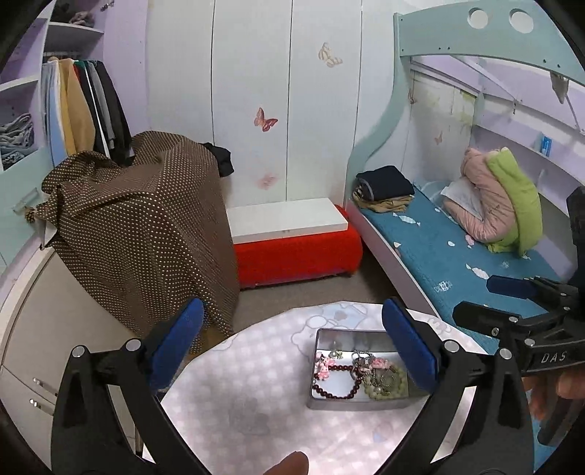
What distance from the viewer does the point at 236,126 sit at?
1044 mm

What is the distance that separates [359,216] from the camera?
123.9 cm

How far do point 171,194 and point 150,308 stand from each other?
390mm

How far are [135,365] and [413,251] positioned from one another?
1030 millimetres

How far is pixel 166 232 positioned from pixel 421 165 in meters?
1.58

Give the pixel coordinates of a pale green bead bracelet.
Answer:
[388,389]

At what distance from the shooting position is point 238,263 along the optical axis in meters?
1.09

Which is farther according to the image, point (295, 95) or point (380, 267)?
point (380, 267)

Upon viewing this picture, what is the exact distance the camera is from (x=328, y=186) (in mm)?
1355

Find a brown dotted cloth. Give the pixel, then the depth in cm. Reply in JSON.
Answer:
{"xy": [146, 219], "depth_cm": 43.7}

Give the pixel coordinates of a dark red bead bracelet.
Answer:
(335, 391)

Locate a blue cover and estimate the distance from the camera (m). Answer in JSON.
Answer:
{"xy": [457, 256], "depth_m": 0.862}

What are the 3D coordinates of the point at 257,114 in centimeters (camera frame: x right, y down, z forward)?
(-18.4, -62.0, 103.1)

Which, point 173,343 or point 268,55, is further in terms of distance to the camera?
point 268,55

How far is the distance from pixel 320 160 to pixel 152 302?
43.37 inches

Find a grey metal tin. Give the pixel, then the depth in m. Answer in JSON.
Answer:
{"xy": [322, 334], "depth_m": 0.262}

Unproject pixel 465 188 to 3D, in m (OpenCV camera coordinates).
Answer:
(1.041, -0.282, 1.039)

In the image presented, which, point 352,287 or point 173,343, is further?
point 352,287

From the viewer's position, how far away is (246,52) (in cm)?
81.9

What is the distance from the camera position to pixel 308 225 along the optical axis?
3.698 ft

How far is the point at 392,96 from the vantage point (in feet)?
3.46

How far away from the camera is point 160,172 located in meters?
0.51

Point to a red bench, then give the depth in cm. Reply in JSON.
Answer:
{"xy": [296, 256], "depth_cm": 114.7}
